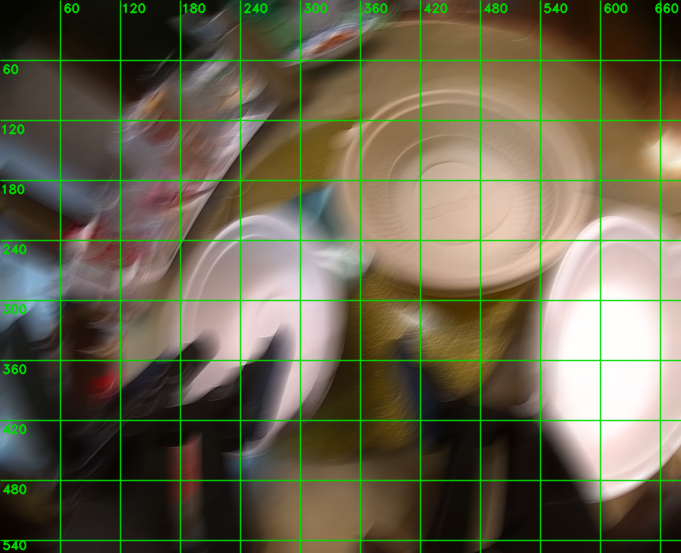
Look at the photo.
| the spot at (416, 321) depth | 159mm. |
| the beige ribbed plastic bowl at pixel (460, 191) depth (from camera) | 159mm. |
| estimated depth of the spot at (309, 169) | 249mm. |
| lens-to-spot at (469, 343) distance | 139mm. |
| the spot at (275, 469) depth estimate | 189mm. |
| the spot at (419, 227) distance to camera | 166mm. |
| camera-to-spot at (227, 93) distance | 576mm. |
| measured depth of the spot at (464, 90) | 131mm. |
